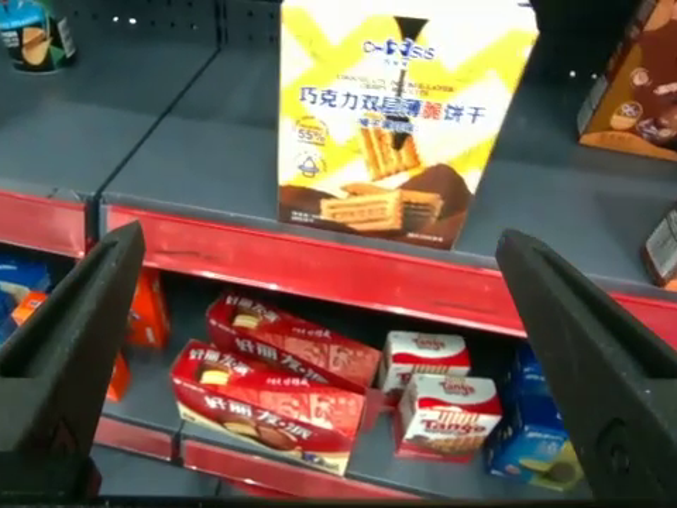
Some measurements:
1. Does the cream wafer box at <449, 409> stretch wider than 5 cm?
yes
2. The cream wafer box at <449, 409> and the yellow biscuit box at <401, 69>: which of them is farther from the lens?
the cream wafer box
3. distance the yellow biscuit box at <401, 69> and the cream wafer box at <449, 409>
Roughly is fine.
0.41 m
